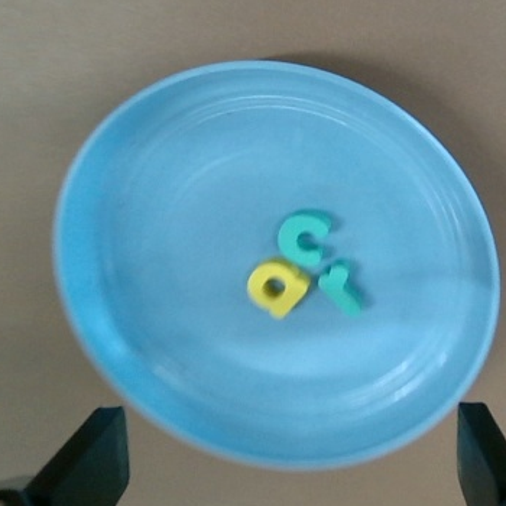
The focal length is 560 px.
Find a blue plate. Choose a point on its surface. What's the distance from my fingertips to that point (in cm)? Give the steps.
Where the fingertips would meet: at (296, 417), depth: about 16.4 cm
Blue plate: at (126, 286), depth: about 27.2 cm
Ahead = object depth - fingertip depth = 27.2 - 16.4 = 10.8 cm
Right of the fingertips: about -8.9 cm
Down from the fingertips: about -2.3 cm
Straight-line distance = sqrt(ahead^2 + right^2 + down^2) = sqrt(10.8^2 + (-8.9)^2 + (-2.3)^2) = 14.2 cm
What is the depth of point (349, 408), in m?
0.281
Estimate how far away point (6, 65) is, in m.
0.251
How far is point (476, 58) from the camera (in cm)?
22.5
